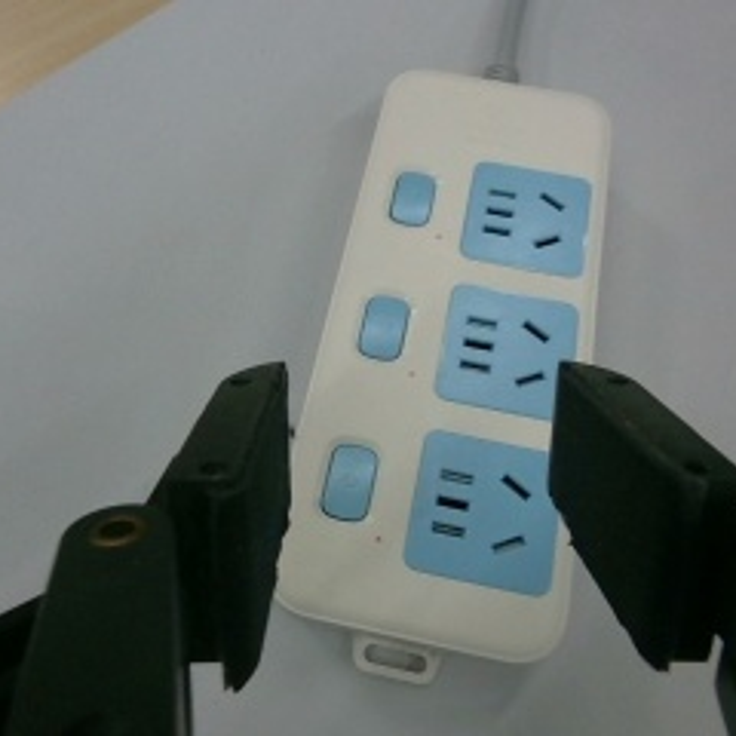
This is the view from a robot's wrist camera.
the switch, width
Around 1.2 cm

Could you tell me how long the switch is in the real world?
Around 1.8 cm

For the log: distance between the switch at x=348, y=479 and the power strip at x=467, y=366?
Around 4.2 cm

